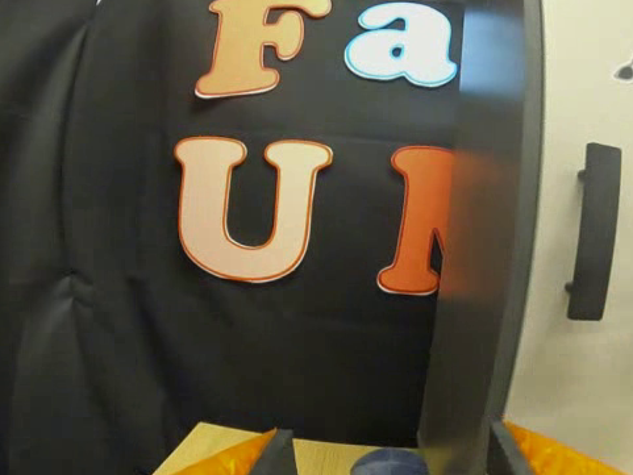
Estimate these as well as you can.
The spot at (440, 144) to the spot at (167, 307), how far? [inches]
26.5
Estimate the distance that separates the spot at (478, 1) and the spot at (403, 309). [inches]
24.1
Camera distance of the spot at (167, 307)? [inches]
33.6
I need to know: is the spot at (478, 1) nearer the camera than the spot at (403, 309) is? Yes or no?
yes
